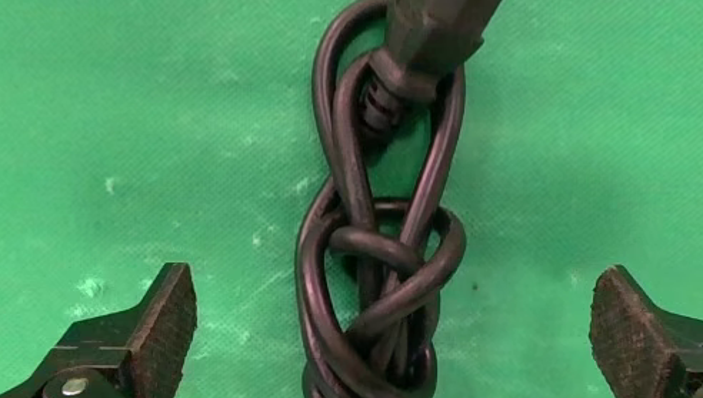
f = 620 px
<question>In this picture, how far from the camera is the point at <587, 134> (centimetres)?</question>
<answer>roughly 18.3 cm</answer>
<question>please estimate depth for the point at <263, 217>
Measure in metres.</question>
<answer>roughly 0.183 m</answer>
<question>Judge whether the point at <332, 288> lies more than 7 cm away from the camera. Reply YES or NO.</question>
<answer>YES</answer>
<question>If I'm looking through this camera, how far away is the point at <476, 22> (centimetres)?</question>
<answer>roughly 14.4 cm</answer>
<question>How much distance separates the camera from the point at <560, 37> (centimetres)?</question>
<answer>roughly 18.0 cm</answer>
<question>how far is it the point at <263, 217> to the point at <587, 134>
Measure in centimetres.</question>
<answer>roughly 9.8 cm</answer>
